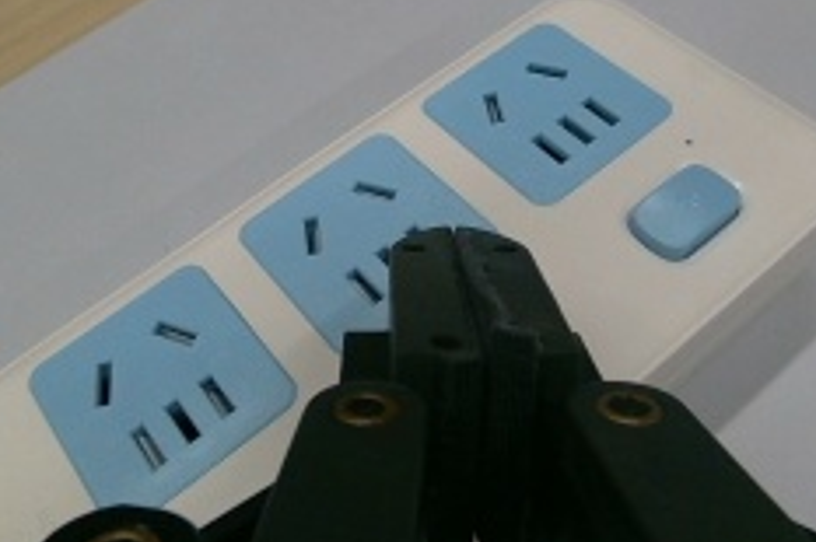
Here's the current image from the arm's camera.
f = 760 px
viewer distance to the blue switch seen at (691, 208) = 12 centimetres
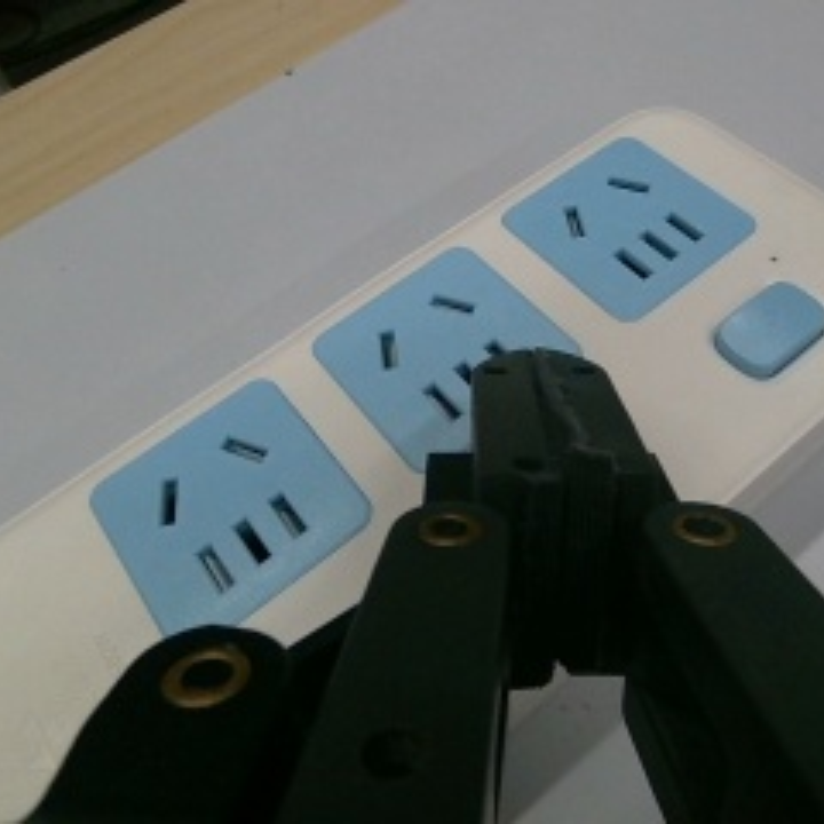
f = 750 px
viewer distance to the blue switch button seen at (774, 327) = 12 centimetres
